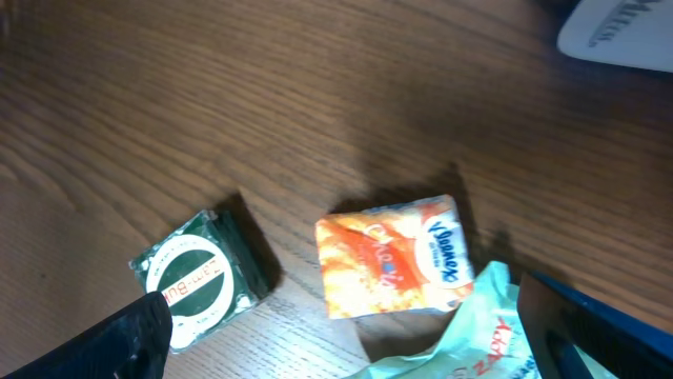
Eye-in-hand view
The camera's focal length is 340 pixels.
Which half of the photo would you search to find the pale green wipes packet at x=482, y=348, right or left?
Right.
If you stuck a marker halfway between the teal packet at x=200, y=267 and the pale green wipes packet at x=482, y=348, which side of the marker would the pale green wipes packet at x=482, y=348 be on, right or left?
Right.
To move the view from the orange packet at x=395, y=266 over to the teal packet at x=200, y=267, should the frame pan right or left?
Left.
